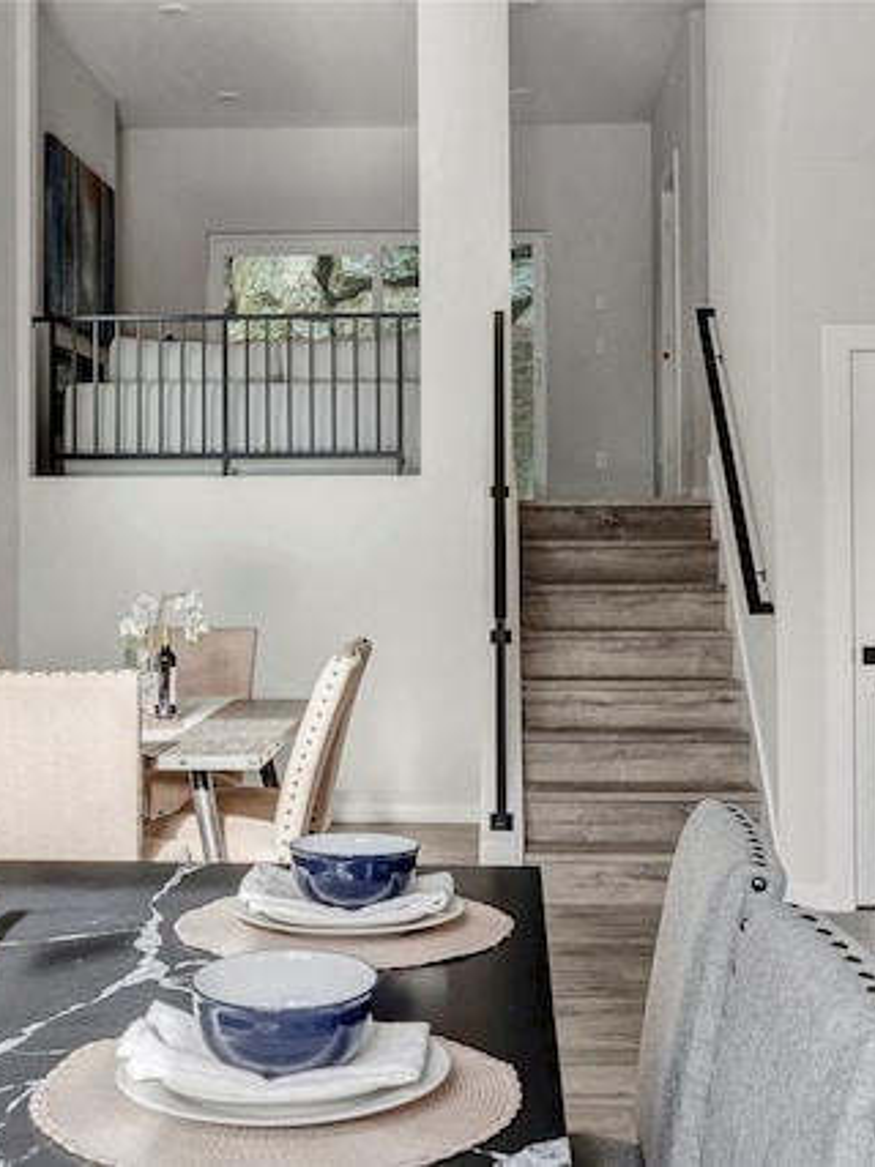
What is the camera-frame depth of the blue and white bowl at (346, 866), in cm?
164.5
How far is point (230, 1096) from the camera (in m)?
1.09
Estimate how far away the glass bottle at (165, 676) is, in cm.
415.2
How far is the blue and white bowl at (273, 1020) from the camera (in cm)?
109.9
